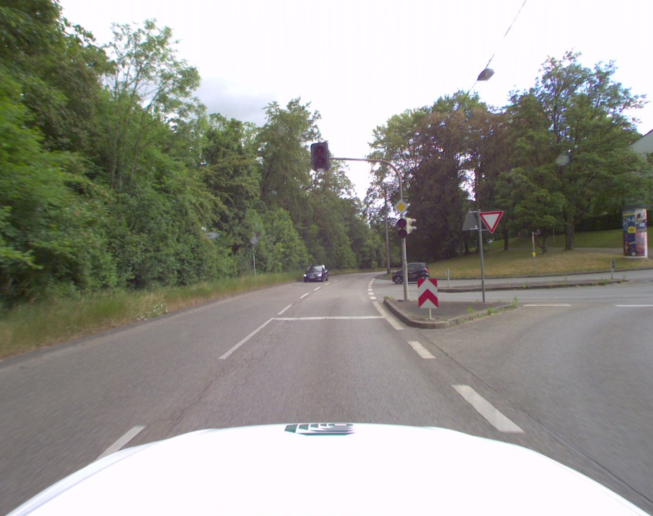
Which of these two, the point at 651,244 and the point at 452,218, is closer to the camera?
the point at 651,244

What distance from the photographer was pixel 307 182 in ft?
158

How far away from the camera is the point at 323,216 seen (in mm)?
55881

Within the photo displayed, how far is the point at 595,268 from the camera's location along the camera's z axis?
30640 mm

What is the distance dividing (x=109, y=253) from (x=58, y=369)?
5.93 meters

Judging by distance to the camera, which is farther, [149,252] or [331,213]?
[331,213]

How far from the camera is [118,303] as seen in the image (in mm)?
10358

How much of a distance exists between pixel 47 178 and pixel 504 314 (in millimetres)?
12233

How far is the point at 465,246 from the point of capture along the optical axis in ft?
174

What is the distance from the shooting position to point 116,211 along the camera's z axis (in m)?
14.3

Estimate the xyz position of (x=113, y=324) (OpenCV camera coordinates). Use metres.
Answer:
(-5.20, 1.60, 9.96)

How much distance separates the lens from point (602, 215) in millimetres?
46418

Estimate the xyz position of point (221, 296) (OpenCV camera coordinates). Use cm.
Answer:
(-484, 174, 1883)

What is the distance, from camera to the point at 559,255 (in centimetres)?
3603

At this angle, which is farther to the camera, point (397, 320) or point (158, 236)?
point (158, 236)

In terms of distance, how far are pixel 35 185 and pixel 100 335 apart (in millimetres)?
3476

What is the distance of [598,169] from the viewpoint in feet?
112

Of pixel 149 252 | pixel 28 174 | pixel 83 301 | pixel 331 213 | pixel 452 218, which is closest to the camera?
pixel 28 174

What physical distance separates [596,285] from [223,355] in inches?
797

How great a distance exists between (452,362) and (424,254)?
48.3m

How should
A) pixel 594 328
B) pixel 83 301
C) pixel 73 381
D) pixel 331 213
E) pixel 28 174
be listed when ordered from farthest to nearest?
pixel 331 213
pixel 594 328
pixel 83 301
pixel 28 174
pixel 73 381

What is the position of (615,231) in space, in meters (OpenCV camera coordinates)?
(28.57, -2.54, 42.56)

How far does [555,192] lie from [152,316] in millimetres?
33031
